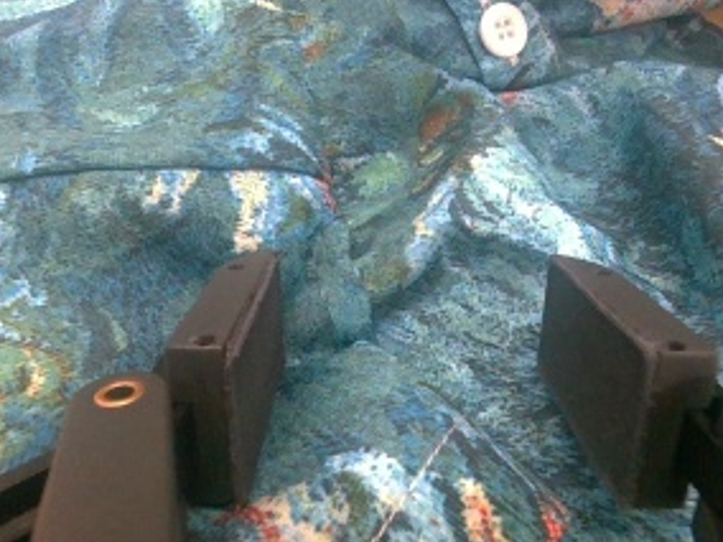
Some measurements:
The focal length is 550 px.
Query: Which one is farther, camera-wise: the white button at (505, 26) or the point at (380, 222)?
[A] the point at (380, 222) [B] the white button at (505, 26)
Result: B
